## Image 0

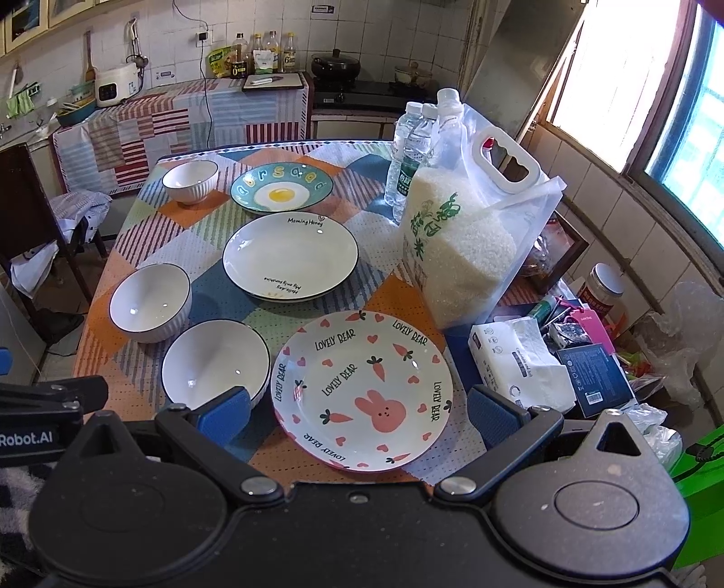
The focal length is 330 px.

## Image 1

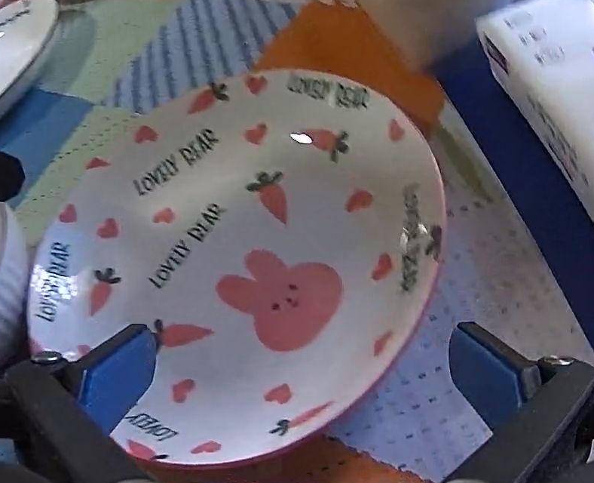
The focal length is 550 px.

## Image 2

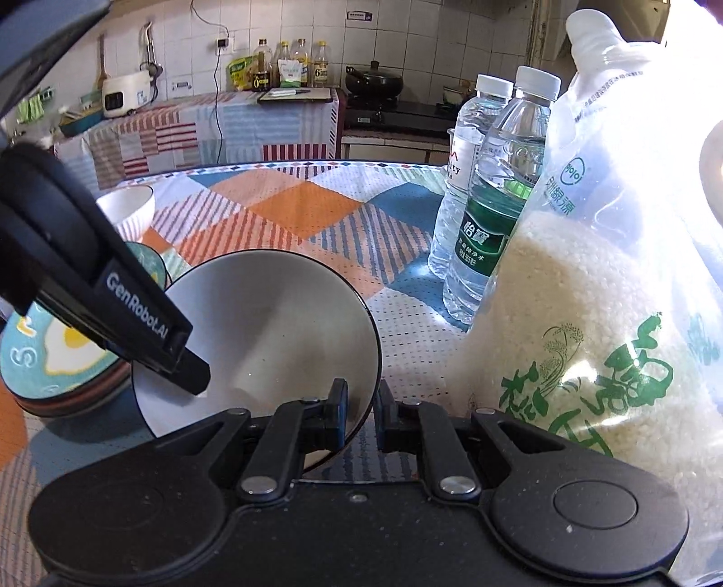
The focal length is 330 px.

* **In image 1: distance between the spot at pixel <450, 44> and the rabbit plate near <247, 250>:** 14 centimeters
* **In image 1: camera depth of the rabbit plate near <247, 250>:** 26 centimeters
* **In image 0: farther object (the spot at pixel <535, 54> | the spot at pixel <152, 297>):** the spot at pixel <535, 54>
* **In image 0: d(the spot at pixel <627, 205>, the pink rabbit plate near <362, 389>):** 85 centimeters
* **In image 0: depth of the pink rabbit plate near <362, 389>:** 38 centimeters
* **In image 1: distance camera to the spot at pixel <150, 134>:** 29 centimeters
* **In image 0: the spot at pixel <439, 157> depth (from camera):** 40 centimeters
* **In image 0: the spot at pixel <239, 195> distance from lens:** 60 centimeters
